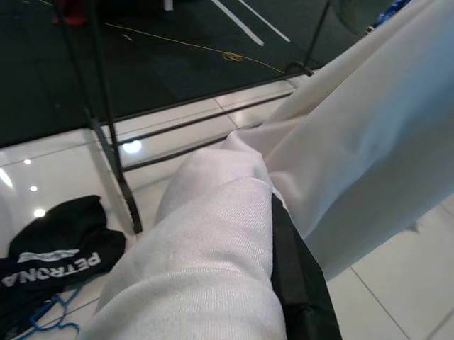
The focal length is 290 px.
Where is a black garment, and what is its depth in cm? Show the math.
Pixel: (53, 248)
Opposite edges: (22, 229), (64, 288)
Apparent size = √((64 - 22)² + (288 - 229)²) = 72 px
Actual size ≈ 19.5 cm
Distance = focal length × actual size / apparent size = 290 × 19.5 / 72 = 78.5 cm
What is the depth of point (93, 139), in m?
1.00
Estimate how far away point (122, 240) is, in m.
0.80
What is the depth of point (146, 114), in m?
1.08
